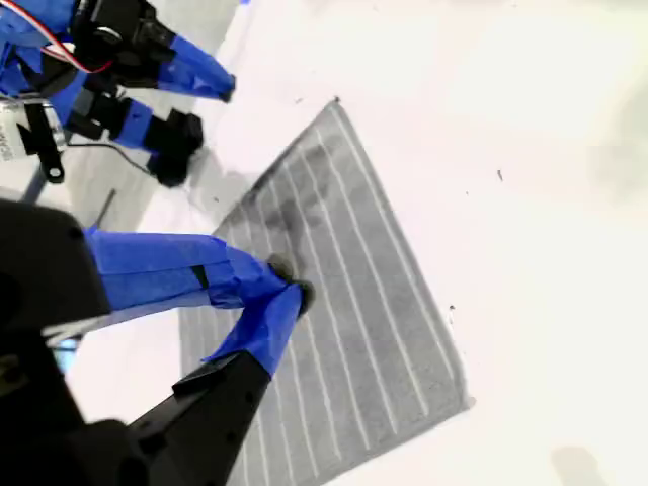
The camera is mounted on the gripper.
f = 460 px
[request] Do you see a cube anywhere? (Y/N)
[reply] N
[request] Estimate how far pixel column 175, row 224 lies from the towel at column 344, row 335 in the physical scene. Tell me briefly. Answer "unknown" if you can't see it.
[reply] About 298 mm, straight-line.
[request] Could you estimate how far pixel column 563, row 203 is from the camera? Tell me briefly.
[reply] Estimated at 223 mm.
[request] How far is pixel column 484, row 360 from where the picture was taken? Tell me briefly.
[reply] Around 233 mm.
